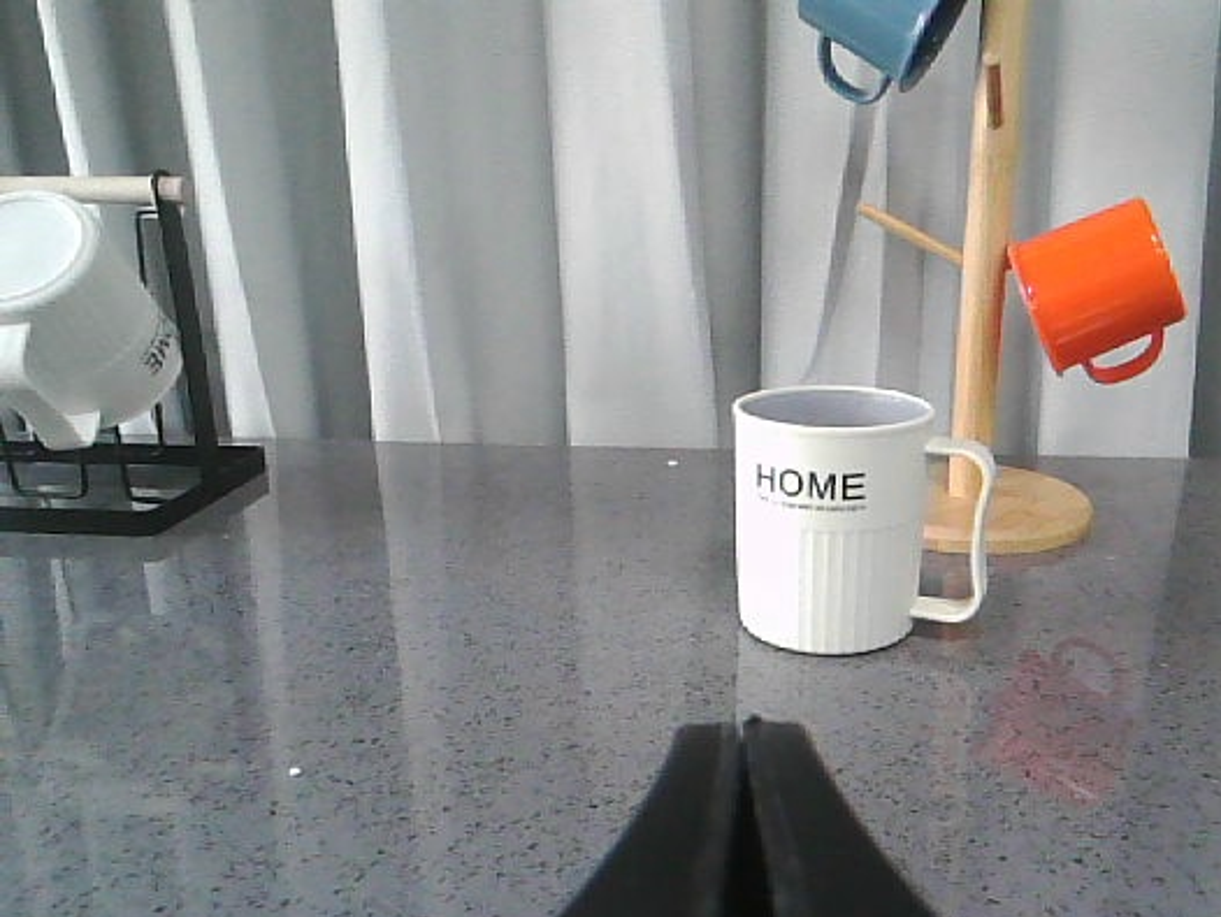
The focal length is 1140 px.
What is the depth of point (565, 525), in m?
0.621
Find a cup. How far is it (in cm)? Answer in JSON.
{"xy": [832, 477], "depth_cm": 43.7}
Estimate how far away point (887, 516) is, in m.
0.449
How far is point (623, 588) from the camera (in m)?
0.537
